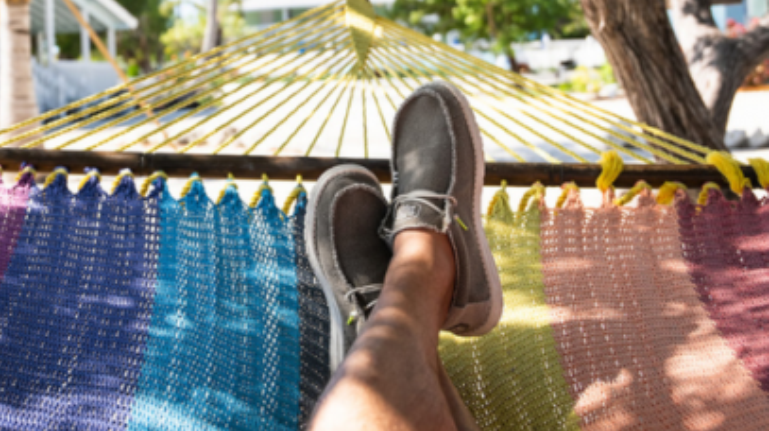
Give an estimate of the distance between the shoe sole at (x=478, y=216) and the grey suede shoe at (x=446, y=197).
6.3 cm

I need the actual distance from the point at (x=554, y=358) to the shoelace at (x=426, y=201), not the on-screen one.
22.2 cm

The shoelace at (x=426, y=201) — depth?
103.5 cm

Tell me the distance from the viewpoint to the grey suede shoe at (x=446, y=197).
103.6 cm

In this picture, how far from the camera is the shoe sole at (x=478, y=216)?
107.9 cm

